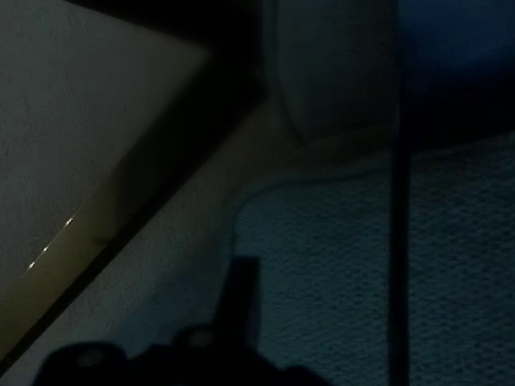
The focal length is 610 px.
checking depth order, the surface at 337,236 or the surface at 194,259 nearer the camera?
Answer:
surface at 337,236
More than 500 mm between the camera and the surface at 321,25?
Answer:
Nope.
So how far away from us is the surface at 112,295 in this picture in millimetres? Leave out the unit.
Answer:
995
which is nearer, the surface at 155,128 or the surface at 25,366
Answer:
surface at 155,128
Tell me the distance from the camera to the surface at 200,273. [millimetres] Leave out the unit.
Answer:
878
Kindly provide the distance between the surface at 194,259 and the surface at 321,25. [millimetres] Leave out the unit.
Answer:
647
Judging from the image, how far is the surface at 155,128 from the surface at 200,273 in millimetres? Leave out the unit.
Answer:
214
